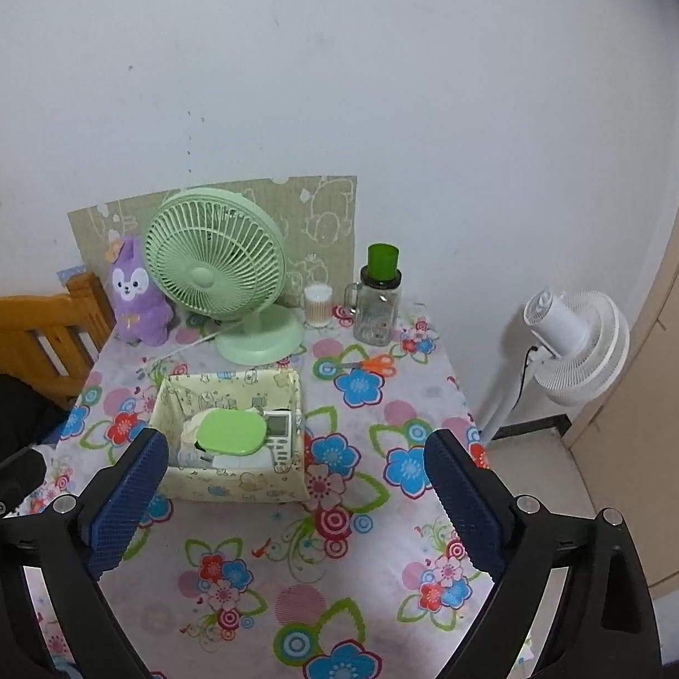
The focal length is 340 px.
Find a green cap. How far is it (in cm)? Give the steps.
Position in the image: (382, 256)
Edge pixels: (382, 282), (383, 244)
Apparent size = √((383 − 382)² + (282 − 244)²) = 38 px
Physical size ≈ 6.4 cm
Depth = focal length × physical size / apparent size = 340 × 6.4 / 38 = 57.3 cm
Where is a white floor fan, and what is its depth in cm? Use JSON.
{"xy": [581, 331], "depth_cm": 56.4}
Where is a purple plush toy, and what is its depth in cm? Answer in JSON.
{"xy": [142, 311], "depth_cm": 62.4}
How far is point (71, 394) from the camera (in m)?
0.885
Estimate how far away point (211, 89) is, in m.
0.450
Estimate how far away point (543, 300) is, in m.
0.600
